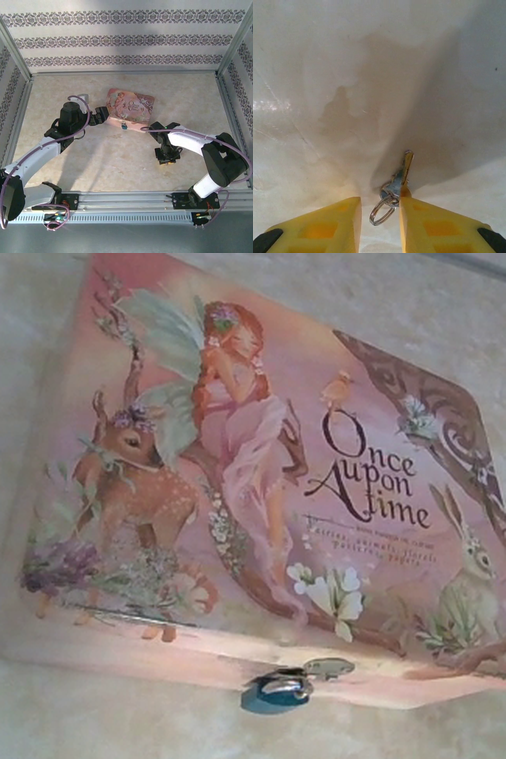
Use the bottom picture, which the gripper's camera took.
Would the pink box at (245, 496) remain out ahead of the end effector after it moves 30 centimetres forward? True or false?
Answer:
false
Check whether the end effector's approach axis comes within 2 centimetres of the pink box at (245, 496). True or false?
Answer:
false
